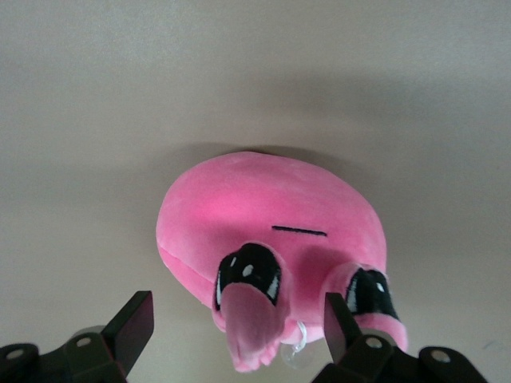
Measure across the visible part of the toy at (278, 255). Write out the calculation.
True size ≈ 15.4 cm
Endpoints: (171, 271), (385, 241)
Apparent size = √((385 - 171)² + (271 - 241)²) = 216 px
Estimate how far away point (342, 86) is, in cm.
27.8
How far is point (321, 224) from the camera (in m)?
0.19
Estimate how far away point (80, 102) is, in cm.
27.8
